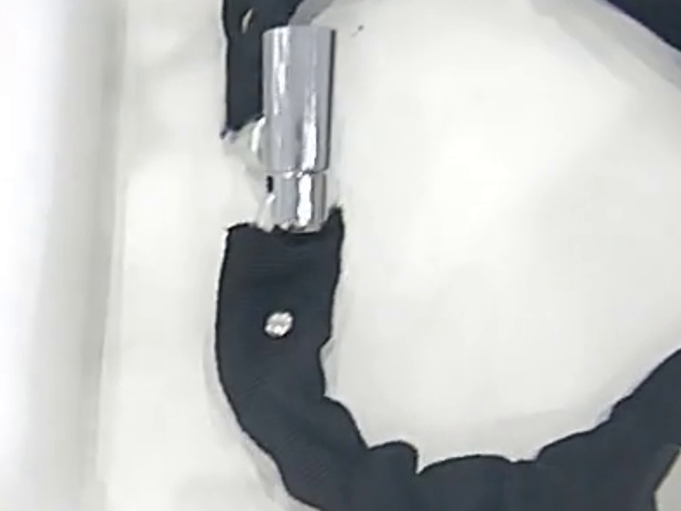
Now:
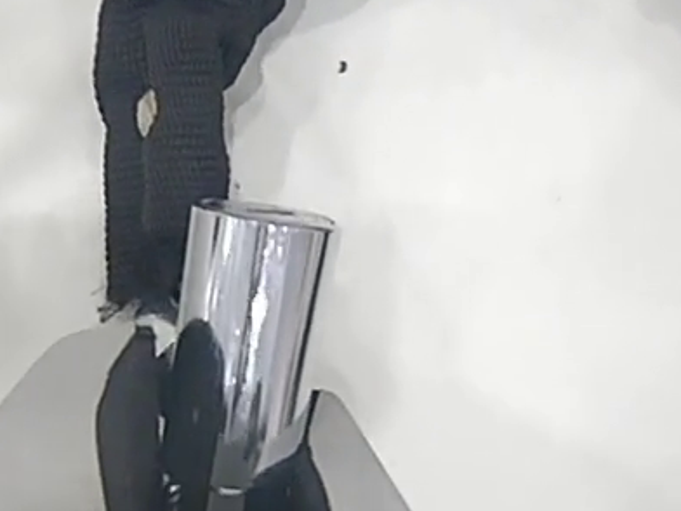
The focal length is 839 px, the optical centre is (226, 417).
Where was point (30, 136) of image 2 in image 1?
[181, 49]
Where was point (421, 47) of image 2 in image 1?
[404, 21]
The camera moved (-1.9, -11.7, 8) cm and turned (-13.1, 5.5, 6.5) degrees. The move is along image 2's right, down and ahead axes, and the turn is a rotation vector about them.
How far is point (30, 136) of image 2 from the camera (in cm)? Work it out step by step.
In image 1: (181, 49)
Lens distortion: small
Corrected for the turn = (181, 49) rotated by (13.1, -5.5, -6.5) degrees = (27, -203)
Parallax in y = -203 - 136 = -339 px
Pixels from centre = -203 - 417 = -620 px
Depth = (focal length * move down - pixels from centre * move ahead) / parallax = (839 * (-11.7) - (-620) * 8) / (-339) = (-9816.3 - (-4960)) / (-339) = -4856.3 / (-339) = 14.3 cm
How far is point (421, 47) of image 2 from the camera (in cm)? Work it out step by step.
In image 1: (404, 21)
Lens distortion: small
Corrected for the turn = (404, 21) rotated by (13.1, -5.5, -6.5) degrees = (278, -255)
Parallax in y = -255 - 47 = -302 px
Pixels from centre = -255 - 417 = -672 px
Depth = (focal length * move down - pixels from centre * move ahead) / parallax = (839 * (-11.7) - (-672) * 8) / (-302) = (-9816.3 - (-5376)) / (-302) = -4440.3 / (-302) = 14.7 cm
